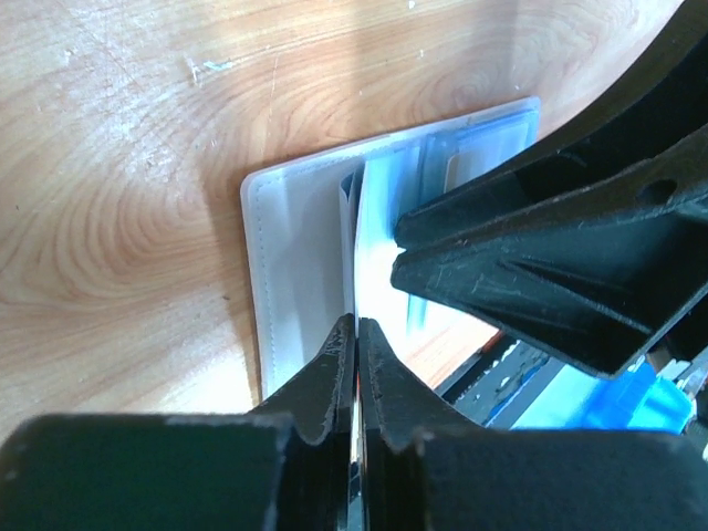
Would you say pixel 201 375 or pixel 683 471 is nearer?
pixel 683 471

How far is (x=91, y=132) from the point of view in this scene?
99 millimetres

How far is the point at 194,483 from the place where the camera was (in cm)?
3.1

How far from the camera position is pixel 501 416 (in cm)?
39.0

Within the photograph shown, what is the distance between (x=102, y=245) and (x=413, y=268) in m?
0.087

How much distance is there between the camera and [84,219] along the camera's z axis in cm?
10.5

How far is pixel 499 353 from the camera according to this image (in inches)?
13.41

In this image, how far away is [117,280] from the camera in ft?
0.380

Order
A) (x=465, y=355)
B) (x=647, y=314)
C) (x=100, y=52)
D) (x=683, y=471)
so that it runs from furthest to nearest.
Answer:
(x=465, y=355) → (x=647, y=314) → (x=100, y=52) → (x=683, y=471)

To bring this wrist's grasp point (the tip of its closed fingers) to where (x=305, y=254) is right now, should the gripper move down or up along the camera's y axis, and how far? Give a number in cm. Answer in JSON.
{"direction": "up", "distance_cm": 2.2}

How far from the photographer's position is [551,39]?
211mm

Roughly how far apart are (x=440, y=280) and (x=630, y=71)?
0.299 ft

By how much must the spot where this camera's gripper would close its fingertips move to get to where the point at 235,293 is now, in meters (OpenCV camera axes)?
(-0.037, -0.011, -0.006)

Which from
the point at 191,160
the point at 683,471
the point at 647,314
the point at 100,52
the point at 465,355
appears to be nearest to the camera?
the point at 683,471

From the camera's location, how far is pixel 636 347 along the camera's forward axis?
145 mm

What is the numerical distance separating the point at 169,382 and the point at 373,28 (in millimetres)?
119

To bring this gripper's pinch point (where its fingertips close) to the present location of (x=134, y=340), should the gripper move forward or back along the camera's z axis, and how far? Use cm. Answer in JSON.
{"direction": "back", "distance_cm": 2.3}

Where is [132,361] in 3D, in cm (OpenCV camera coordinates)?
(-5.9, 2.6, 12.8)

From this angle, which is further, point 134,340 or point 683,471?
point 134,340

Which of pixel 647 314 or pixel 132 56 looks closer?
pixel 132 56

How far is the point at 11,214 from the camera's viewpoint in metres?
0.095

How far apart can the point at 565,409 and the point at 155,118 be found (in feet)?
2.016

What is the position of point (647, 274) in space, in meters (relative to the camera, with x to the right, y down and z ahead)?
(0.087, 0.003, 0.139)

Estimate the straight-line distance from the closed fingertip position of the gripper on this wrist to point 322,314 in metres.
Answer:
0.029

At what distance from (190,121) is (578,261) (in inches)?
4.46

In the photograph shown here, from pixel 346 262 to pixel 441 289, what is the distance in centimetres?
3.6

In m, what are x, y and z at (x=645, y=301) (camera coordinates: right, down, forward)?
(0.088, 0.011, 0.141)
